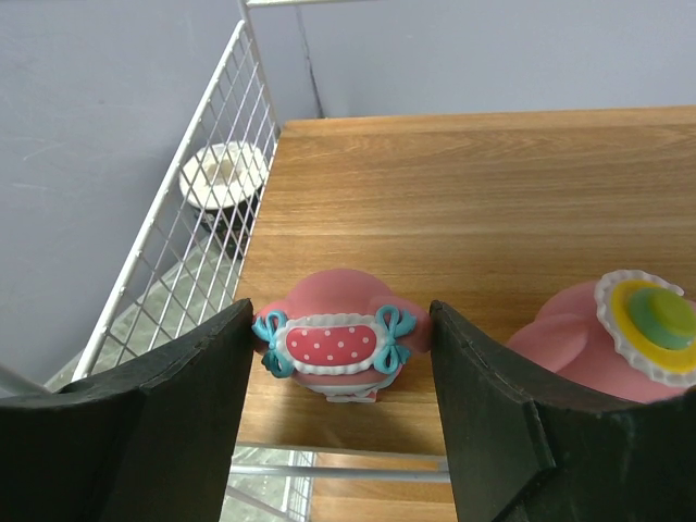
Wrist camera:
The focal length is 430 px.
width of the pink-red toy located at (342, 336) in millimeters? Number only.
38
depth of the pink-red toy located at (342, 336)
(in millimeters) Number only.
116
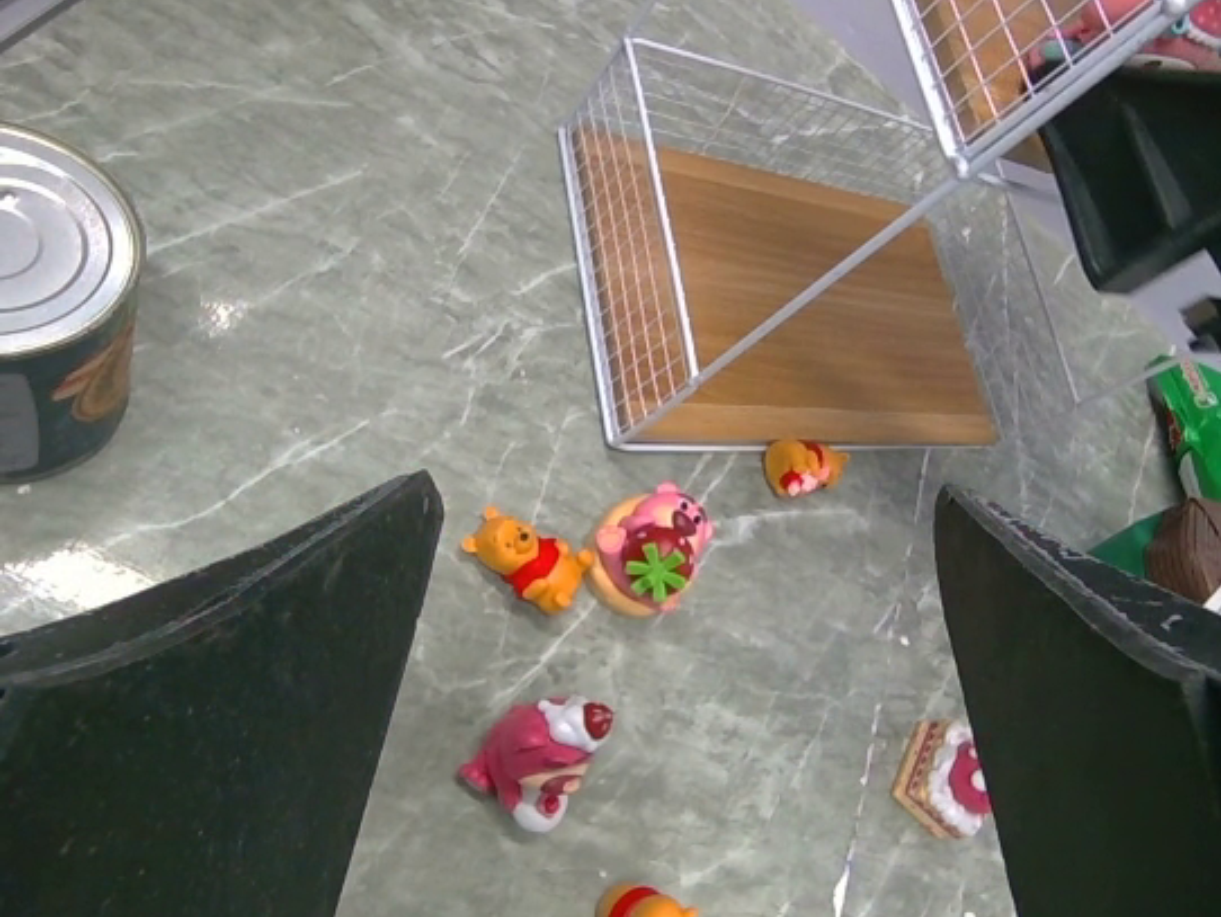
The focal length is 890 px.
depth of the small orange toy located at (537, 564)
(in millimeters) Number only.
377
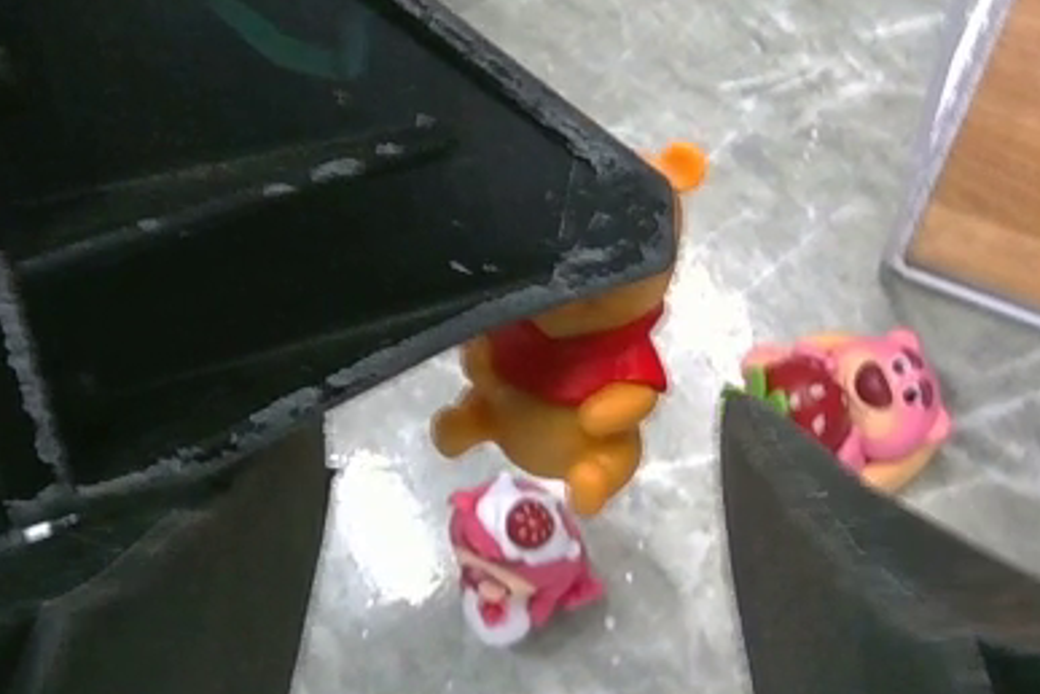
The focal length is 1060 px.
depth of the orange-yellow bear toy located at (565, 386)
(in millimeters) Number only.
145
